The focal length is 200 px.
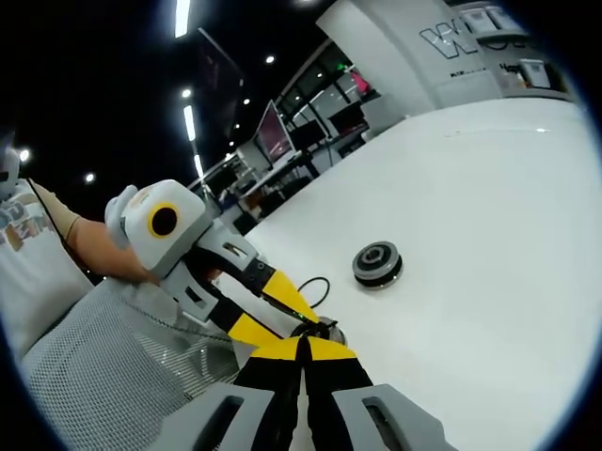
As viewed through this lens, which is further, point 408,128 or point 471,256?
point 408,128

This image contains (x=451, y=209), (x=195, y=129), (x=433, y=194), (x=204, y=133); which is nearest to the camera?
(x=451, y=209)

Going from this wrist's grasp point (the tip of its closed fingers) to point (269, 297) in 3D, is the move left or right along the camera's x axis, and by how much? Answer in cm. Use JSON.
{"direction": "left", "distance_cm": 2.9}

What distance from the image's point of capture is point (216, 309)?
12.8 centimetres

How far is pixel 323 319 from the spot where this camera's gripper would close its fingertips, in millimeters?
13

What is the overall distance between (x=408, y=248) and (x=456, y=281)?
63 mm

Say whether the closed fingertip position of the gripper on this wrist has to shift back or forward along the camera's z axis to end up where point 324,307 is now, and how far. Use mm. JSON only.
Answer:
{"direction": "forward", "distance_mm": 45}

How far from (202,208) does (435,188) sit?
26.8 cm

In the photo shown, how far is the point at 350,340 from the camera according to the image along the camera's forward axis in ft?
0.415

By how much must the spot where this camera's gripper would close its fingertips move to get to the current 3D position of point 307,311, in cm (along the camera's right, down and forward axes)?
(-0.2, -1.1, 0.4)

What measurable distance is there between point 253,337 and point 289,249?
0.683 ft

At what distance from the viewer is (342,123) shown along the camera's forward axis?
9.303ft

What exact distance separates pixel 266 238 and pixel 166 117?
3.016m

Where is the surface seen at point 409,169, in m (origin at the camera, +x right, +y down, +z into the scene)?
(0.191, -0.123, 0.308)

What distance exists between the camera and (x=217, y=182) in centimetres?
335.6

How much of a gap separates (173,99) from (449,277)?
3067mm

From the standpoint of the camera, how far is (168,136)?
2.460 meters

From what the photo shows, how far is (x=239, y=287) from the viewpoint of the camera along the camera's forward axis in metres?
0.314

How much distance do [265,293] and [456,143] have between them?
0.434m

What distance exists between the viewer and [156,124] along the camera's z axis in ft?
6.416

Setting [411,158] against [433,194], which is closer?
[433,194]

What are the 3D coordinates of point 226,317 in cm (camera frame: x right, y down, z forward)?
(-5.5, 5.6, 12.5)

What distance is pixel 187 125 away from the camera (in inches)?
93.84

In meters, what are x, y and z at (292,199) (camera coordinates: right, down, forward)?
(-0.037, -0.121, 0.630)

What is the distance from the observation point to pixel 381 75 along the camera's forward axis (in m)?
1.596

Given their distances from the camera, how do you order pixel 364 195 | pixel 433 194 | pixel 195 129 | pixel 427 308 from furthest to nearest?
pixel 195 129
pixel 364 195
pixel 433 194
pixel 427 308

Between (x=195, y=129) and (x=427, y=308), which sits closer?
(x=427, y=308)
